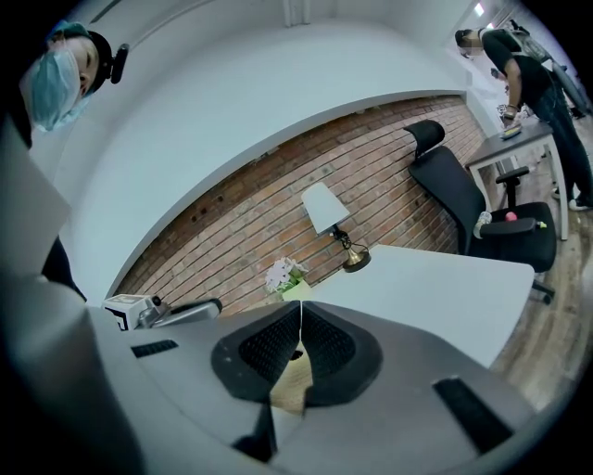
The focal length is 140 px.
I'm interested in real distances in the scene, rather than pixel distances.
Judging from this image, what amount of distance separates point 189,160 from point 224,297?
0.719 meters

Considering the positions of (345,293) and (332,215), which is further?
(332,215)

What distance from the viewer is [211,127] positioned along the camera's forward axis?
0.525m

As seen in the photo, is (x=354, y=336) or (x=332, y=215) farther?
(x=332, y=215)

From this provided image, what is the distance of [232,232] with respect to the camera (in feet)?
2.193

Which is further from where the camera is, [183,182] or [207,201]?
[207,201]

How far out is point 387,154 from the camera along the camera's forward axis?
0.660 m

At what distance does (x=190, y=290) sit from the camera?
66.7 cm

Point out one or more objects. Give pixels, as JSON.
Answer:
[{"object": "box", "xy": [290, 388]}]

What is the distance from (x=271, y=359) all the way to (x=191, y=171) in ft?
2.522

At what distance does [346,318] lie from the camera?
0.071 meters

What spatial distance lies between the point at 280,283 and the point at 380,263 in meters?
0.383

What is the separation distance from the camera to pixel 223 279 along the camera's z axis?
66.7 cm

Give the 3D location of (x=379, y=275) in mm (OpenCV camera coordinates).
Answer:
(263, 133, 413)

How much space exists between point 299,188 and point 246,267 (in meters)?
0.472

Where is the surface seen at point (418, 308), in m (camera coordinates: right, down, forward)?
(0.244, 0.152, 0.215)

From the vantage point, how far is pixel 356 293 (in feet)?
1.330

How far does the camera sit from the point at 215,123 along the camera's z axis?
526mm
